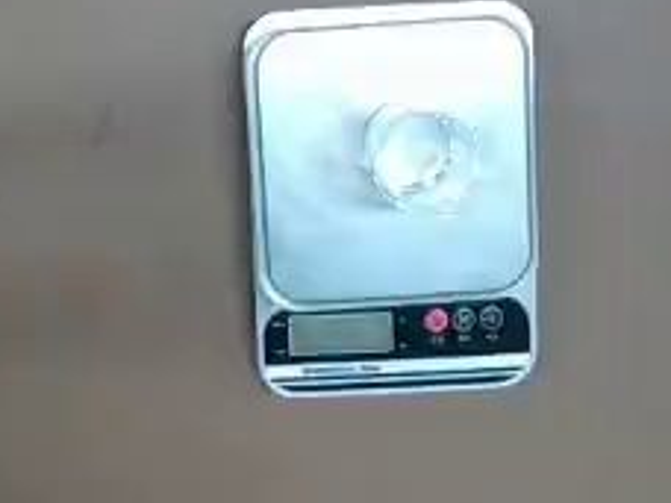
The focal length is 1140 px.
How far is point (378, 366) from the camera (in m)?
0.596
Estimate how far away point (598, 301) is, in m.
0.609
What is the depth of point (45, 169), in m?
0.604
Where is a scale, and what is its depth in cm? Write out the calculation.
Location: (387, 113)
Edge pixels: (386, 8), (402, 393)
Size in the image = √((402 − 386)² + (393 − 8)²) = 385 px
Real size ≈ 20.1 cm
Distance from the camera = focal length × real size ÷ size in the image = 1140 × 20.1 ÷ 385 = 59.5 cm
